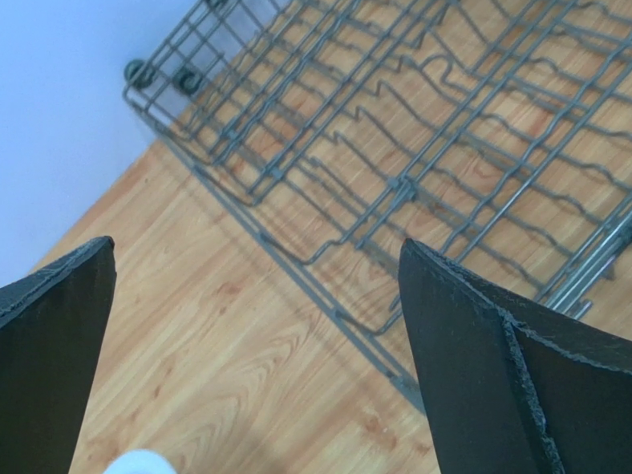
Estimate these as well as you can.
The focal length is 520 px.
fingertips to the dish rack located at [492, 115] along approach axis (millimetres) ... 234
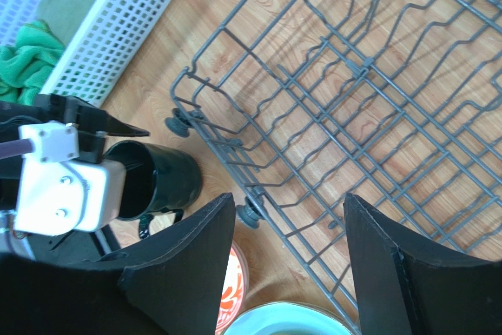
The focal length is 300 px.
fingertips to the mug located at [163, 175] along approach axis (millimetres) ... 116
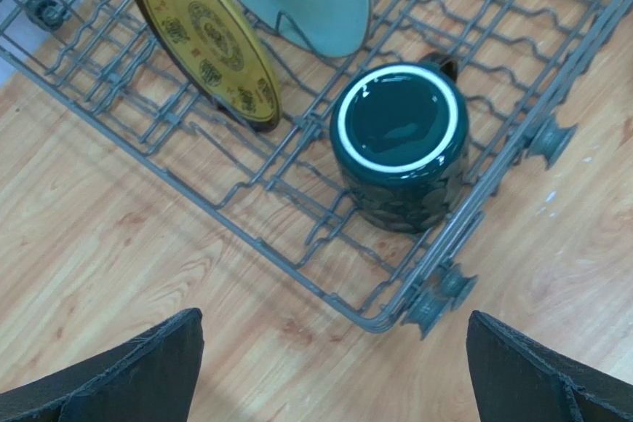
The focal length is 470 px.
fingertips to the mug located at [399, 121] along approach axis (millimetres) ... 162
